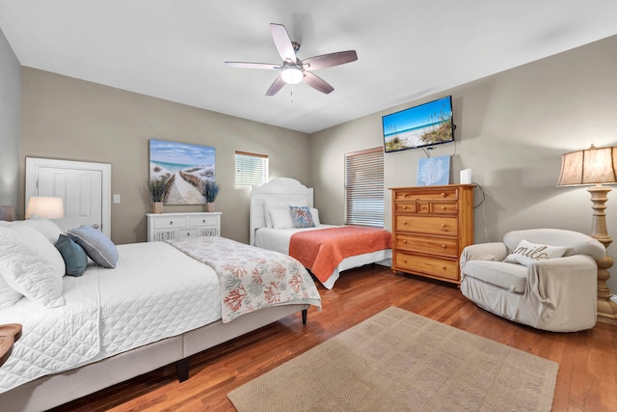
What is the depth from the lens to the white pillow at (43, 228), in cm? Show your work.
Edges: (26, 219), (56, 241)
Actual size parallel to the image plane ≈ 27.4 cm
Size in the image = √((56 − 26)² + (241 − 219)²) = 37 px
Focal length ≈ 250 px
Distance from the camera = focal length × actual size ÷ size in the image = 250 × 27.4 ÷ 37 = 185.1 cm
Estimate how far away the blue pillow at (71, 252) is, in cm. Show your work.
Edges: (64, 234), (80, 276)
Actual size parallel to the image plane ≈ 29.5 cm
Size in the image = √((80 − 64)² + (276 − 234)²) = 45 px
Distance from the camera = focal length × actual size ÷ size in the image = 250 × 29.5 ÷ 45 = 163.9 cm
